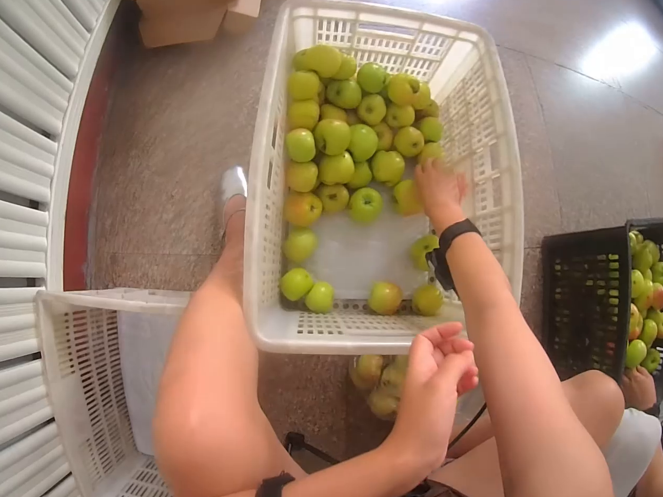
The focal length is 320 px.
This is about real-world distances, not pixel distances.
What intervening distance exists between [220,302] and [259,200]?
133mm

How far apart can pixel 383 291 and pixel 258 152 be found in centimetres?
35.6

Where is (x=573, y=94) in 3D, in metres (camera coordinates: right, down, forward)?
(0.827, -0.493, 0.765)

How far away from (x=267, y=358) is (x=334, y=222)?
30.7 cm

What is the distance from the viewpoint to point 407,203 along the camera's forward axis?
614 mm

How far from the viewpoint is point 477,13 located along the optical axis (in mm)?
743

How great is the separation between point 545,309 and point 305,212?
0.668 meters

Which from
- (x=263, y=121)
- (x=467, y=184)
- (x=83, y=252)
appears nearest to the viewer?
(x=263, y=121)

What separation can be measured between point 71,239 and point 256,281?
21.92 inches

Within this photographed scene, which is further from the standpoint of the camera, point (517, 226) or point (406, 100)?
point (406, 100)

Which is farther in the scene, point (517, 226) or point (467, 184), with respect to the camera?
point (467, 184)

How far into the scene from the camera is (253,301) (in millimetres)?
378

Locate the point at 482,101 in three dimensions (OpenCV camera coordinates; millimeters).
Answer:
(268, -250, 477)

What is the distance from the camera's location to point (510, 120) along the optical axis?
1.356 feet

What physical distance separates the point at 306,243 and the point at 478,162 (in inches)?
13.92

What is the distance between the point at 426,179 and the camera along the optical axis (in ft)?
1.794

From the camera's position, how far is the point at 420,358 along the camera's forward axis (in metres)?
0.243

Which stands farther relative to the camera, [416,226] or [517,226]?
[416,226]

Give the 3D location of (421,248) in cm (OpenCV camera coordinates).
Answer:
(18.3, 0.1, 64.3)

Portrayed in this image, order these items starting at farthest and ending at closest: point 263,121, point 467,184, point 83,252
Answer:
point 83,252
point 467,184
point 263,121

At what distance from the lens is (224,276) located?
42.9cm

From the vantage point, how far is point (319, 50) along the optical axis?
0.463 metres

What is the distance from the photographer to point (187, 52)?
0.656m
